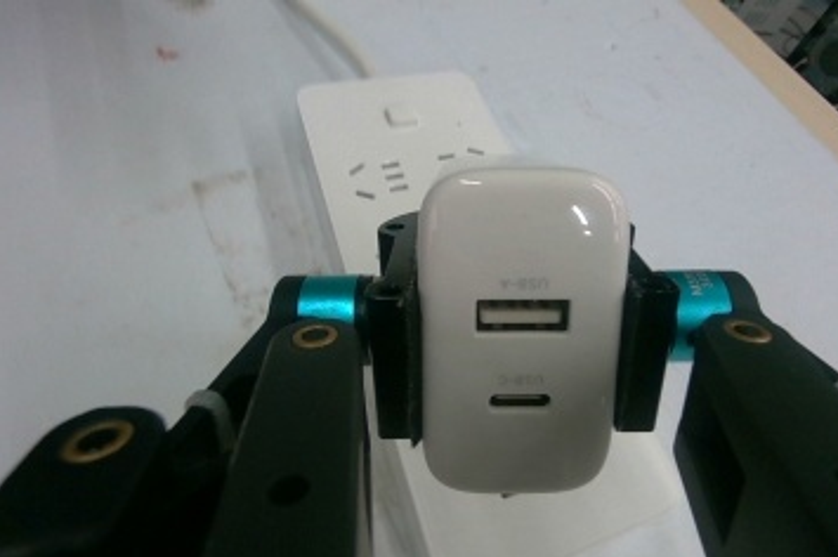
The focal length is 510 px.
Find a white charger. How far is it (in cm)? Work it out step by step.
Location: (518, 343)
Edge pixels: (522, 168), (522, 492)
Size in the image = 492 - 168 = 324 px
Real size ~ 6.0 cm
Depth = focal length * real size / size in the image = 510 * 6.0 / 324 = 9.4 cm
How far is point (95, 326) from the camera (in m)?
0.192
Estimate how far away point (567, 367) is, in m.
0.091
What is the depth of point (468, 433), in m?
0.095
